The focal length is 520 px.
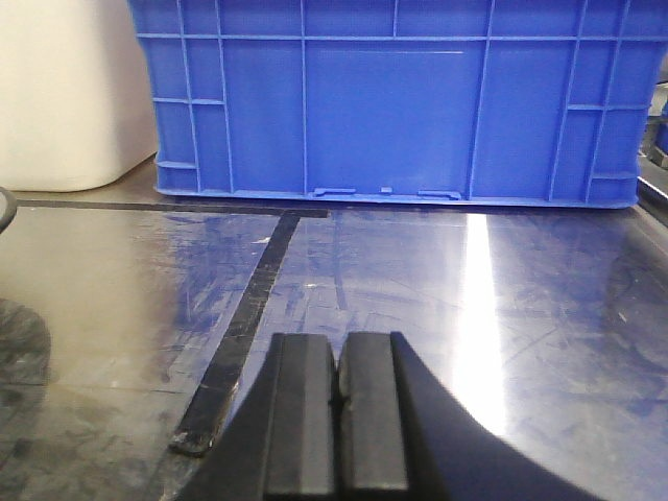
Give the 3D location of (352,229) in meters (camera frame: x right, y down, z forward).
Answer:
(0.017, -0.004, 0.409)

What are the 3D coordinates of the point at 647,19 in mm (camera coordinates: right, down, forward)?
(230, -156, 376)

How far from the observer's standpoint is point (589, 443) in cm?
21.8

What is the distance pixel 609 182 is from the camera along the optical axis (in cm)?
43.0

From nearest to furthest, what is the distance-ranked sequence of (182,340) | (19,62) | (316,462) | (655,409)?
(316,462) < (655,409) < (182,340) < (19,62)

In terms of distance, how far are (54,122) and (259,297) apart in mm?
261

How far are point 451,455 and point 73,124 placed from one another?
463 millimetres

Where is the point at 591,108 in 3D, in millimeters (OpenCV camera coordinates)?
(203, -98, 405)

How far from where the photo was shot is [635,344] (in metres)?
0.279

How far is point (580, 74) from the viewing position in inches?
15.61

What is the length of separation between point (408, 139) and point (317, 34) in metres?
0.108

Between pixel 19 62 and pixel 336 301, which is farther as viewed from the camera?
pixel 19 62

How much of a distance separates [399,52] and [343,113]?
6.2cm

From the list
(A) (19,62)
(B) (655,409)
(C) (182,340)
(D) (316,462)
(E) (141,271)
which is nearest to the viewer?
(D) (316,462)

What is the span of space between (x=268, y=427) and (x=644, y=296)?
1.041ft

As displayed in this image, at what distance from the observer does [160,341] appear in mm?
280

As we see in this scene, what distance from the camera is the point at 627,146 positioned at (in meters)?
0.418

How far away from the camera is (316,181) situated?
1.462ft

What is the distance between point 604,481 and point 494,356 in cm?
7.9

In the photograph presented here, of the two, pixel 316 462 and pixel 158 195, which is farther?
pixel 158 195

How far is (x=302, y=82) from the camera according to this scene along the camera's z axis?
0.407 m

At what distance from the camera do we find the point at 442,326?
293mm
